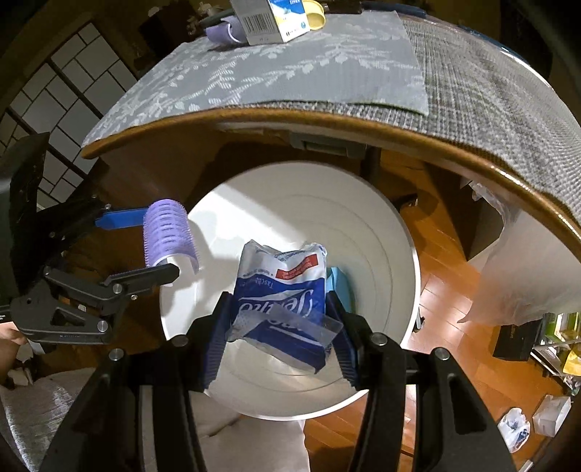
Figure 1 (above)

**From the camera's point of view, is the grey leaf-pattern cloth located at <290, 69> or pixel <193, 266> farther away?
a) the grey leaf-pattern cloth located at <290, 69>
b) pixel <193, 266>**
b

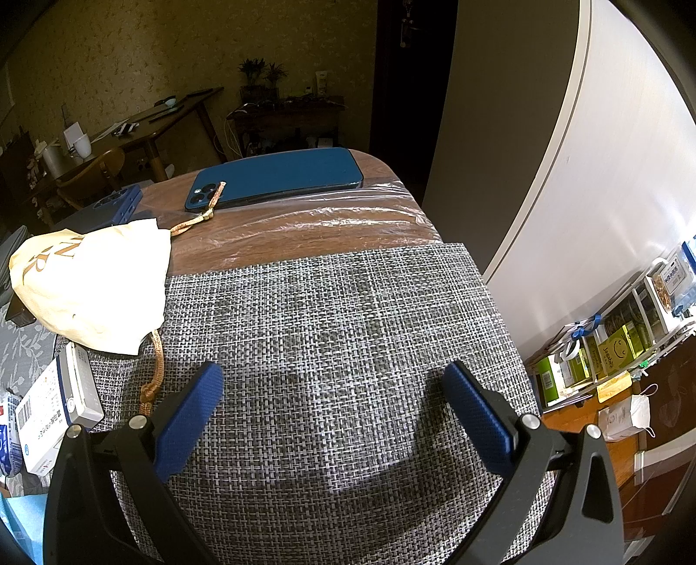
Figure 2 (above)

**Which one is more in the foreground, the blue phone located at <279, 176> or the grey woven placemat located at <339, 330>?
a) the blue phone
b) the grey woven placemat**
b

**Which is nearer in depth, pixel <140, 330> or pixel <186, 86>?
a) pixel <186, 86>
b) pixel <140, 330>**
b

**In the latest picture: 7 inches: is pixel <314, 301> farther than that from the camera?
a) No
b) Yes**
a

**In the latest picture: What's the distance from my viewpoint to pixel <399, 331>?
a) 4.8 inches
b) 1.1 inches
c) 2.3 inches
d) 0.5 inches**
a

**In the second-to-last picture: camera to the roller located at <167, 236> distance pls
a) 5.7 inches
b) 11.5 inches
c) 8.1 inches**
a

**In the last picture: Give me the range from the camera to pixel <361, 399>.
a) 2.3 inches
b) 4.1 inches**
b

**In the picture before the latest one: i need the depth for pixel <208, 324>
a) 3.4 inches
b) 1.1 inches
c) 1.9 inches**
a

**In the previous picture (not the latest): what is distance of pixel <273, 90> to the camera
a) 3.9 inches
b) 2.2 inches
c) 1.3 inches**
a

